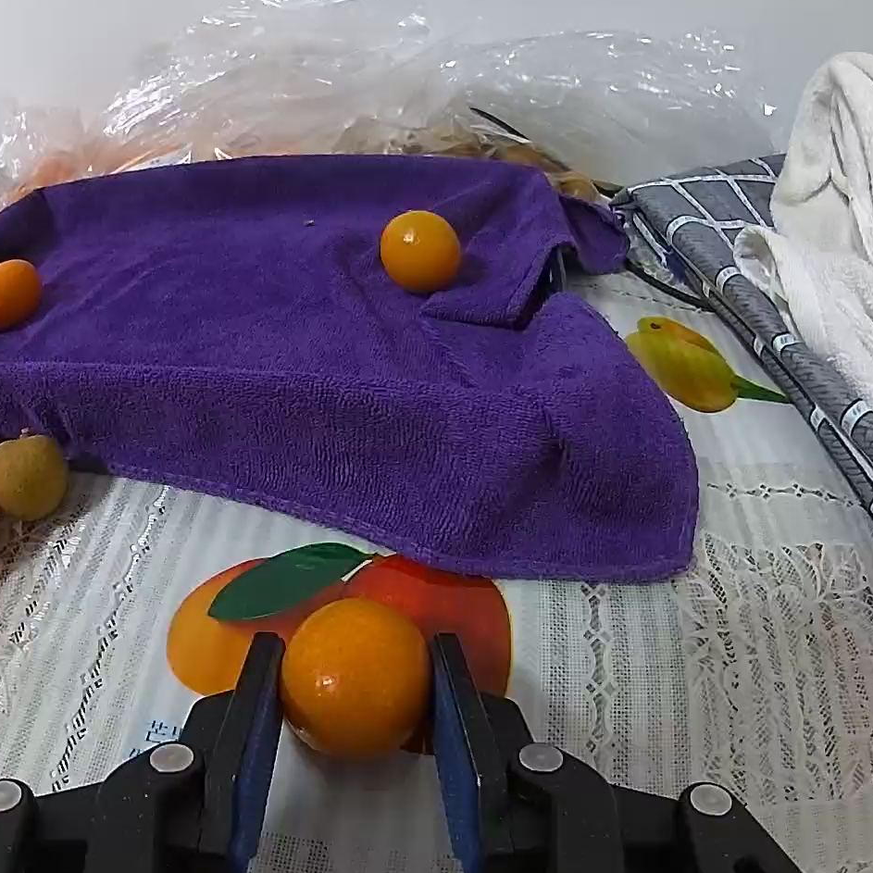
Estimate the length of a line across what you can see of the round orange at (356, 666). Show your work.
Real span: about 3.1 cm
Endpoints: (348, 757), (363, 599)
Span in pixels = sqrt((363 - 348)^2 + (757 - 599)^2) = 159 px
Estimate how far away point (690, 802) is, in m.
0.062
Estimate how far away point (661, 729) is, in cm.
11.0
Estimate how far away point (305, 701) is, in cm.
10.0
